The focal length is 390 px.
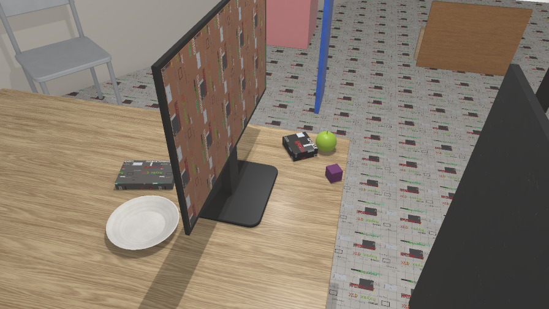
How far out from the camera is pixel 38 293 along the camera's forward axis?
2.574ft

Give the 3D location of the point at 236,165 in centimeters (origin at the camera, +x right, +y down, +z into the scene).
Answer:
(-9.4, 2.8, 98.6)

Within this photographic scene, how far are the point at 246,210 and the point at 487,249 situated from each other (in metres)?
0.571

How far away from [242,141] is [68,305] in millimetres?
609

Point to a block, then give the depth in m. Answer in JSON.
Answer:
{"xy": [334, 173], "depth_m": 1.021}

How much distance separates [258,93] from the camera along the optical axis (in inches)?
40.87

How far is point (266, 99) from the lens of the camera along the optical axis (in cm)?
286.5

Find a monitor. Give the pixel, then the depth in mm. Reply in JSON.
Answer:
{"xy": [215, 114], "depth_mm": 746}

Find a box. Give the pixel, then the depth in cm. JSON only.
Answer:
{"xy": [299, 146], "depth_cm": 111.1}

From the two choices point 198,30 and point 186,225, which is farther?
point 186,225

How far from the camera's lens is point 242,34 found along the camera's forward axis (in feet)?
2.715

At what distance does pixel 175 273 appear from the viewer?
0.823 metres

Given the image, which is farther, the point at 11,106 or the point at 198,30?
the point at 11,106

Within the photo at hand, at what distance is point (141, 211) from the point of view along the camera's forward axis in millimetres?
948

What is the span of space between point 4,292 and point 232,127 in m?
0.562

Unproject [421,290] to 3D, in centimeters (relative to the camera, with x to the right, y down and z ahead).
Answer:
(54.5, 50.7, 146.8)

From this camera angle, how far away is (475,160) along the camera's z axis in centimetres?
110.0

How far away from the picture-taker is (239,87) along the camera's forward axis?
0.868 meters

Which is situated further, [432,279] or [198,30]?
[432,279]

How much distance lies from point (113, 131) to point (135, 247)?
1.605 feet
